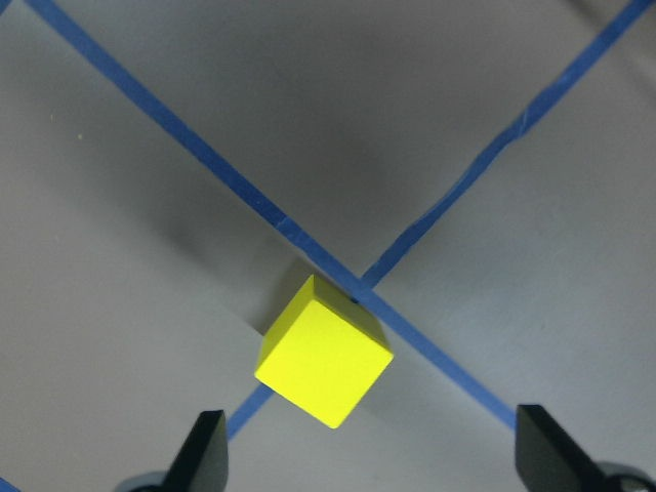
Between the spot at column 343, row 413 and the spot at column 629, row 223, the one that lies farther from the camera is the spot at column 629, row 223.
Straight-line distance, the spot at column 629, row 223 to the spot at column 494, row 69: 12cm.
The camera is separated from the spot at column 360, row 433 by 29cm.
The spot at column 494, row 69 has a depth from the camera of 26cm.
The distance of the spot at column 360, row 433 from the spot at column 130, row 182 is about 20cm.
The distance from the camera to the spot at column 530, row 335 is 29cm.
